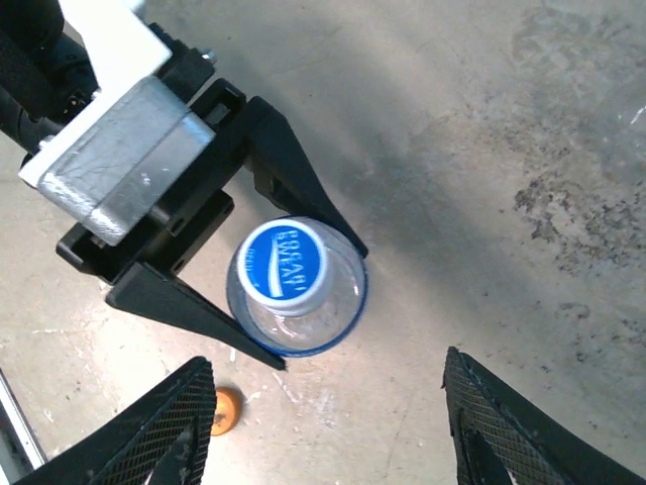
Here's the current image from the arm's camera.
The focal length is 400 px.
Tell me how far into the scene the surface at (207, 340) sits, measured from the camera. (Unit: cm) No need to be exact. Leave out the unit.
28
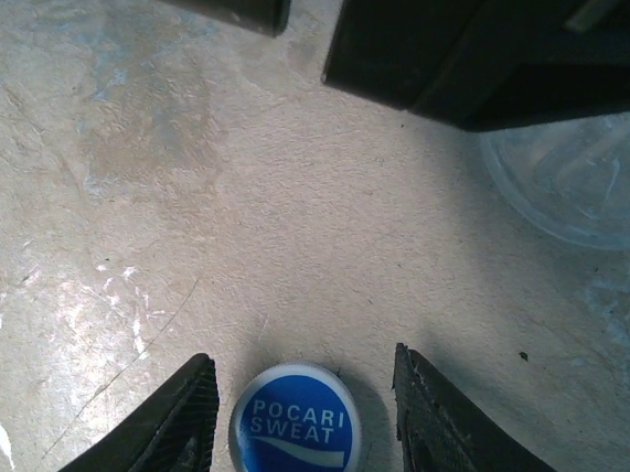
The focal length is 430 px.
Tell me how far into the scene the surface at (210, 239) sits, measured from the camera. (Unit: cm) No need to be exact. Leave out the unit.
12
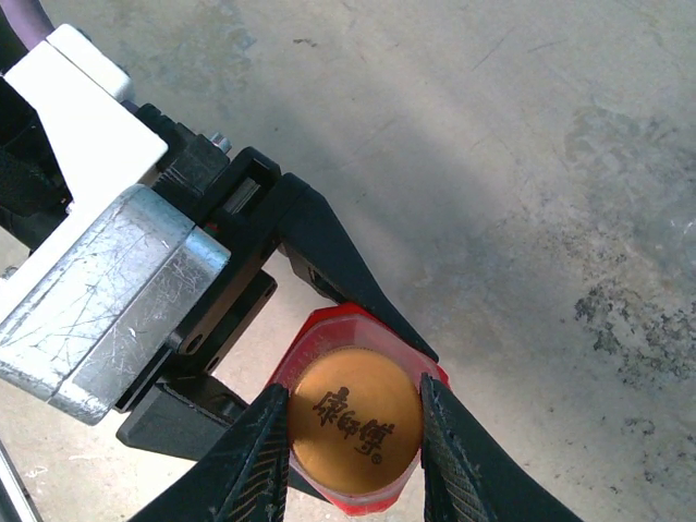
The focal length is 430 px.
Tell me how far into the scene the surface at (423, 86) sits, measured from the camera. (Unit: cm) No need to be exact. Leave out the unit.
38
